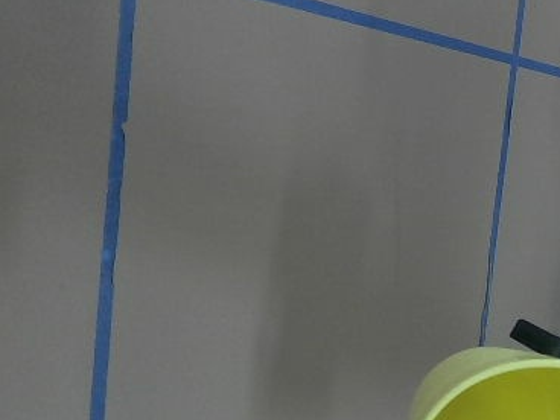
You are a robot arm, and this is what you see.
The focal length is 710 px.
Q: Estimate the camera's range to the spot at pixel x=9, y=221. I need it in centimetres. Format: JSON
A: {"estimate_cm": 42.9}
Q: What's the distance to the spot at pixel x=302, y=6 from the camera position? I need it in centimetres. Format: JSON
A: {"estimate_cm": 52.8}
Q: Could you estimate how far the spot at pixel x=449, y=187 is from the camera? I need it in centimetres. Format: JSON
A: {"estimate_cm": 64.5}
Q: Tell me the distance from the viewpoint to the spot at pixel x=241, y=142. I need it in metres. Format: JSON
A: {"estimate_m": 0.512}
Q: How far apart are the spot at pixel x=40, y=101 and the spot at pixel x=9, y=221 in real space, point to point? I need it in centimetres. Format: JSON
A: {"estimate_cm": 7.2}
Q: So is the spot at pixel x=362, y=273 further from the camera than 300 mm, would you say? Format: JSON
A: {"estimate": true}
